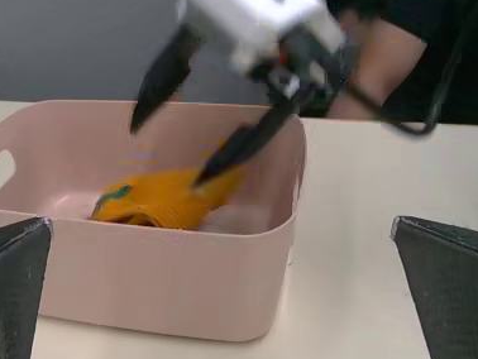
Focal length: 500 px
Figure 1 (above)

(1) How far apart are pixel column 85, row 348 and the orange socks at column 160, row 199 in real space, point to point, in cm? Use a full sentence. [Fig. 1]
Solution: Going straight from pixel column 85, row 348 to the orange socks at column 160, row 199 covers 11.1 centimeters.
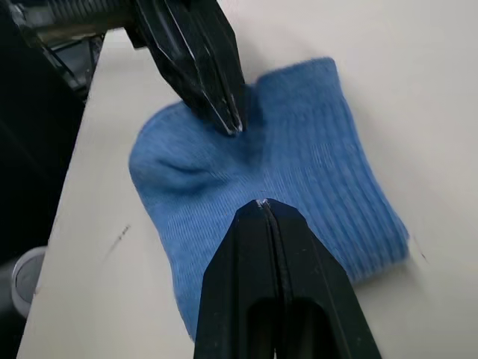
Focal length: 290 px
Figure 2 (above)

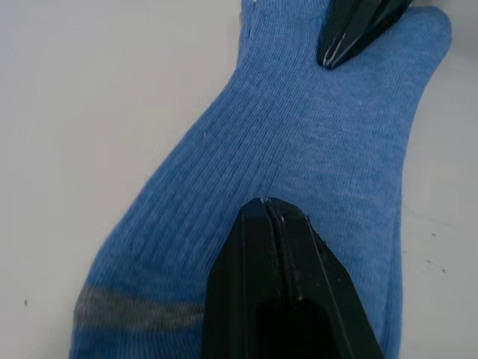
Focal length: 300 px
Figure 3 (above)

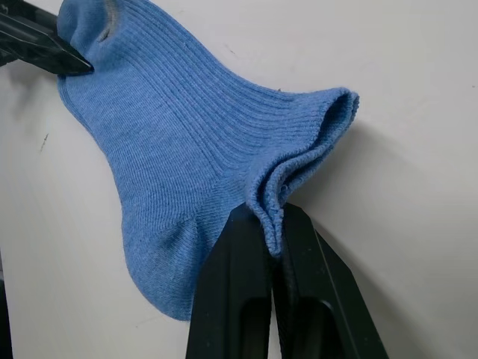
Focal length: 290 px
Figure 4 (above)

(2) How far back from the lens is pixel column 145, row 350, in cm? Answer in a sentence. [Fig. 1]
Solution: The distance from the camera to pixel column 145, row 350 comes out to 31.0 centimeters.
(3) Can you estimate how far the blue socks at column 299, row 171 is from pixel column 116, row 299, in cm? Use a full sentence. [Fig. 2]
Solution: Taking depth into account, pixel column 116, row 299 and the blue socks at column 299, row 171 are 9.7 centimeters apart.
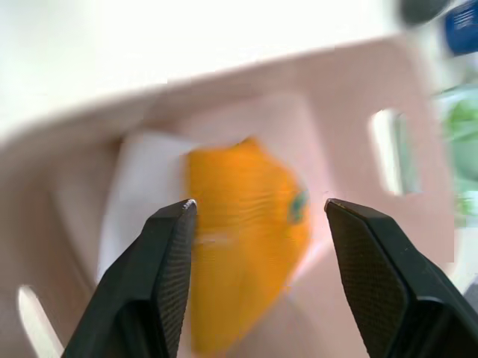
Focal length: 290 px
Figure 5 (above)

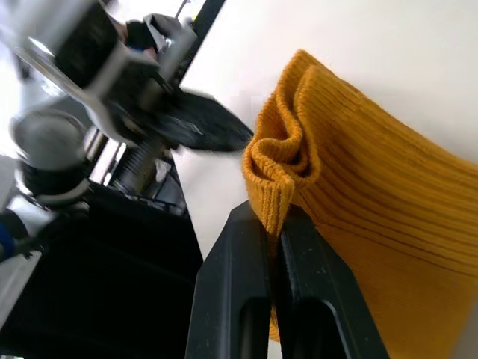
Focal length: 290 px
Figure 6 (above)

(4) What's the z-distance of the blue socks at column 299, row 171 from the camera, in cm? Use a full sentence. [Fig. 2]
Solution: From the look of it, the blue socks at column 299, row 171 are 12.1 centimeters from the camera.
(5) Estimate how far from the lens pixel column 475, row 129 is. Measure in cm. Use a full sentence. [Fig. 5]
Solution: From where the picture was taken, pixel column 475, row 129 is about 29.8 centimeters away.
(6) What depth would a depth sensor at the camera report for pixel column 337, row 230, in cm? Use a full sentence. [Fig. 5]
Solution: Measured from the camera, pixel column 337, row 230 is 9.6 centimeters away.
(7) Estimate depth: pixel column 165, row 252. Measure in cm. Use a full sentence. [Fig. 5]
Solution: The image puts pixel column 165, row 252 at a depth of 6.5 centimeters.
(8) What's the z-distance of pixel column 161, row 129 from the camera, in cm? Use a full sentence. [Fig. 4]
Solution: Pixel column 161, row 129 appears at a camera distance of 13.9 centimeters.
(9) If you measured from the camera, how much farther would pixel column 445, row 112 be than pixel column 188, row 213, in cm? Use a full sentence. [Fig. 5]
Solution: Seen from the camera, pixel column 445, row 112 lies further off than pixel column 188, row 213 by about 20.7 centimeters.
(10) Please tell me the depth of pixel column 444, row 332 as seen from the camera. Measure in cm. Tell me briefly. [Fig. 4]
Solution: The scene depth at pixel column 444, row 332 is 8.3 centimeters.
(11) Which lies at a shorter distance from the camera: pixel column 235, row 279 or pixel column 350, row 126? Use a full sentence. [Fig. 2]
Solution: Pixel column 235, row 279 and pixel column 350, row 126 differ in depth, and the closer of them is pixel column 235, row 279.
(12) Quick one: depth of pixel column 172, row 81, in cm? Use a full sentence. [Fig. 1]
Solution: The camera is separated from pixel column 172, row 81 by 27.5 centimeters.
